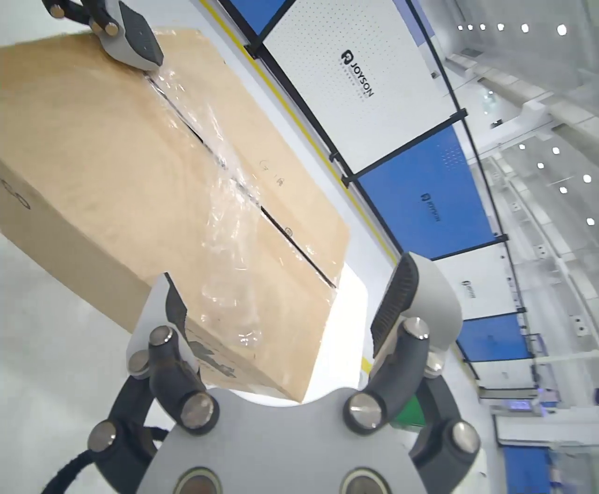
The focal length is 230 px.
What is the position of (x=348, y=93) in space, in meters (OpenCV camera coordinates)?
(0.500, -1.409, 1.959)

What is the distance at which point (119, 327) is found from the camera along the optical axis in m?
0.246

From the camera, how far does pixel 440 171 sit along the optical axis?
2.134m

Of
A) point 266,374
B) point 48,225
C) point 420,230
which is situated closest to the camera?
point 48,225

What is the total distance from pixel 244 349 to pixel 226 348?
14mm

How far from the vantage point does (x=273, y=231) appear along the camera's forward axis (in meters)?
0.225

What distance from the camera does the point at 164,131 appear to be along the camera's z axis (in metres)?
0.171

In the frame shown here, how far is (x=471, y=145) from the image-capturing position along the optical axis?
1906 millimetres

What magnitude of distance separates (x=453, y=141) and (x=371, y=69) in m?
0.951

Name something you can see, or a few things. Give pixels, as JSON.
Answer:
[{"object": "black braided cable", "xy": [70, 468]}]

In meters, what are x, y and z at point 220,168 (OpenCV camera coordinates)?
(-0.065, -0.072, 0.200)

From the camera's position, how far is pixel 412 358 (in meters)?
0.069

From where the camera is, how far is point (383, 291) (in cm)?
232.7

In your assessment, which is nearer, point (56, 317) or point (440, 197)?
point (56, 317)

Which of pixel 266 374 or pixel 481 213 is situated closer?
pixel 266 374

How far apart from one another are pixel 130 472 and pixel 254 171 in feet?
0.736

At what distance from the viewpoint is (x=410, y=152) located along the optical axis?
2118 millimetres

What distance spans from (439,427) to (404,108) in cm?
241.7
